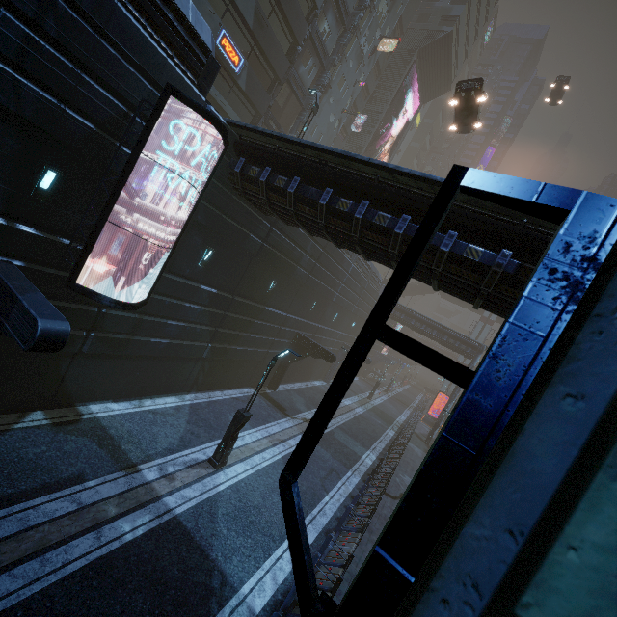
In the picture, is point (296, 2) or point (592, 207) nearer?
point (592, 207)

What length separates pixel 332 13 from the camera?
2836cm

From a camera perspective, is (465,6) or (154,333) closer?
(154,333)

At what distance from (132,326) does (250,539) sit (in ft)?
28.2

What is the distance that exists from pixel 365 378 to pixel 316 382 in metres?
20.9

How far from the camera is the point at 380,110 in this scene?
4047 centimetres

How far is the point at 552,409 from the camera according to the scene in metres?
1.07

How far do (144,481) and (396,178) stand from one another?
1240 centimetres

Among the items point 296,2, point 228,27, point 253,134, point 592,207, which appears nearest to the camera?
point 592,207

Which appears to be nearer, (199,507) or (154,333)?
(199,507)

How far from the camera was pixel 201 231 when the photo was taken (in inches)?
501

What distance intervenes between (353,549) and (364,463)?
372 inches

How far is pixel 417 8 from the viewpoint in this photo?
40969 millimetres

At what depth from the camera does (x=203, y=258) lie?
43.7 feet

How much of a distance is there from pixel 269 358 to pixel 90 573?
15463 mm

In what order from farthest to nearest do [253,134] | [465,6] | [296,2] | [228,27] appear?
[465,6] > [296,2] > [228,27] > [253,134]

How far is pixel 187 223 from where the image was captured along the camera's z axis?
11242 millimetres

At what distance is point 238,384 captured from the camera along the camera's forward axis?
2077cm

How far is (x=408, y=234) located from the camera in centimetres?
868

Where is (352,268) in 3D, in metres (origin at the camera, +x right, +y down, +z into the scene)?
(3.81, -3.47, 26.77)

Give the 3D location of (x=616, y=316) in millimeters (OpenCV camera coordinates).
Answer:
(1028, 27, 1029)

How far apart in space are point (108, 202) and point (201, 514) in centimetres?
1006

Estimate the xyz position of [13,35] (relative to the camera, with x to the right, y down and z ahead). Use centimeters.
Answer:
(-613, -569, 642)
